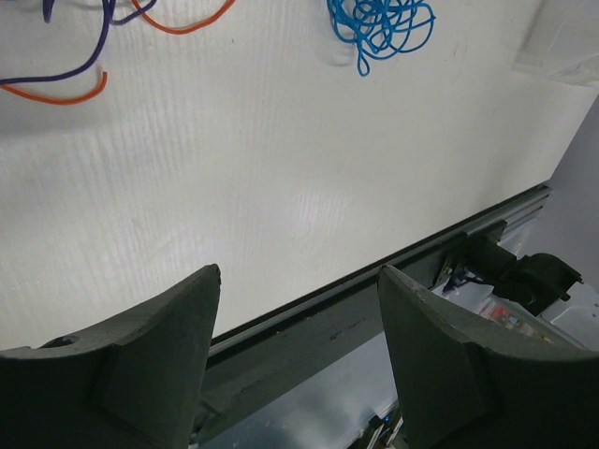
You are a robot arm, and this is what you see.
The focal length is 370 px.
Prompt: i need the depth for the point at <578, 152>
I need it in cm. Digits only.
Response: 72.5

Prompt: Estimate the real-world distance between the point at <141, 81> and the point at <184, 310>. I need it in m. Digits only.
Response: 0.125

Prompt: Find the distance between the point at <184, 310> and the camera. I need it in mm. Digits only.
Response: 105

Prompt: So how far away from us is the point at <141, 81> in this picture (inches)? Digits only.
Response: 6.9

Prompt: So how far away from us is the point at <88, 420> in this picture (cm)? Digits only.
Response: 6.1

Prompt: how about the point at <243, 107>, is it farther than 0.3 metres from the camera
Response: no

